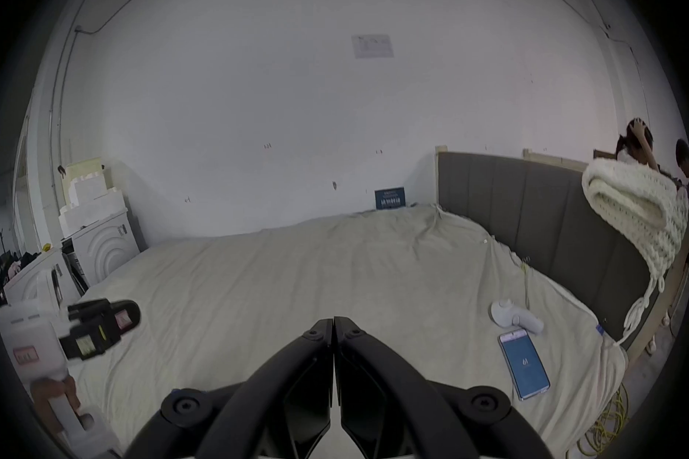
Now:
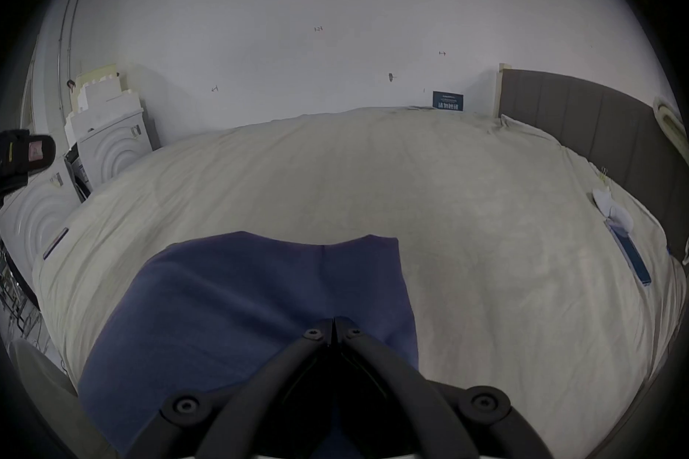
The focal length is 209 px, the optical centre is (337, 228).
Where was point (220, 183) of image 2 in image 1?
[194, 330]
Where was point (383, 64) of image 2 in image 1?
[327, 174]
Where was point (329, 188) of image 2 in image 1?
[256, 347]
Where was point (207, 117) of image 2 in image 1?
[183, 223]
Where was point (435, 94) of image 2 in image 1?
[377, 193]
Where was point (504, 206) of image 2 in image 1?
hidden
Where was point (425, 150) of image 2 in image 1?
[332, 298]
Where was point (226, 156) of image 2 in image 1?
[197, 296]
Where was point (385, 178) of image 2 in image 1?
[290, 338]
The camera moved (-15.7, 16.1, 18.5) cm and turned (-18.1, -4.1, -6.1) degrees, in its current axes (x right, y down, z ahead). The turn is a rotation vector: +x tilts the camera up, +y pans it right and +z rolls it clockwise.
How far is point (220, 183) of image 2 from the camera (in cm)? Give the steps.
In image 1: (194, 330)
Lens distortion: too large to triangulate
Estimated depth ≈ 32.8 cm
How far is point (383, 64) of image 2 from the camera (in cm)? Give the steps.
In image 1: (327, 174)
Lens distortion: too large to triangulate
Estimated depth ≈ 80.9 cm
